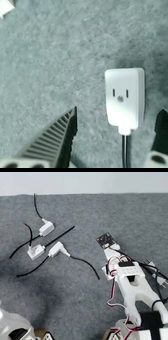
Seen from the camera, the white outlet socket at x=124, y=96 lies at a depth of 13.5 cm.
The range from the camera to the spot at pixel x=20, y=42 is 26.6 cm.
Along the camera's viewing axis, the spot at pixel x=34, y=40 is 24.3 cm out.
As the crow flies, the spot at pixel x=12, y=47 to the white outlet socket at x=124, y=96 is 22.7 cm.
